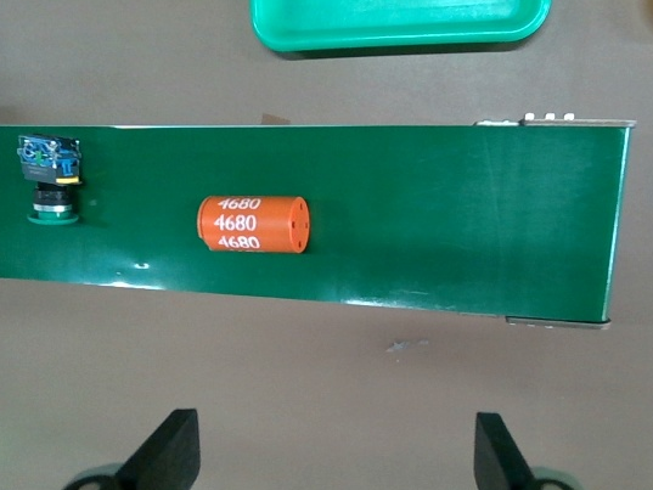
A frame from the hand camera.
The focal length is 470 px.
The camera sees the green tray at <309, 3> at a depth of 17 inches.
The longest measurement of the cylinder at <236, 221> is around 4 inches.
